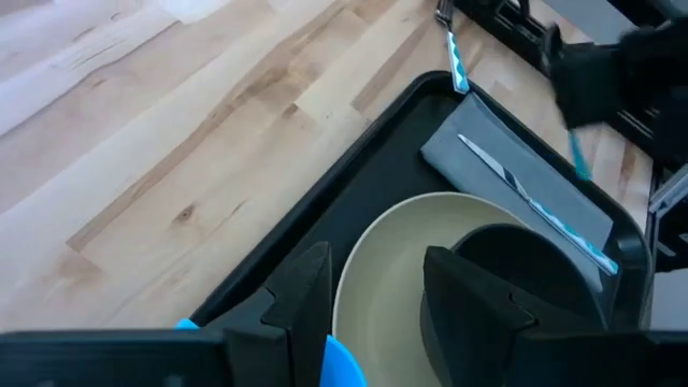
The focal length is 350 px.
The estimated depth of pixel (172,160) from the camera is 312 millimeters.
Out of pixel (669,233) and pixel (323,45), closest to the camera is pixel (323,45).
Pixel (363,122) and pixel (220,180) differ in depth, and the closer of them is pixel (220,180).
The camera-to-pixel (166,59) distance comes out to 339 millimeters.
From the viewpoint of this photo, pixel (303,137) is 364 millimeters away.
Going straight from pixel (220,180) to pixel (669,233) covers 775 millimeters.
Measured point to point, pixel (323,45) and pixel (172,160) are 227 millimeters apart.
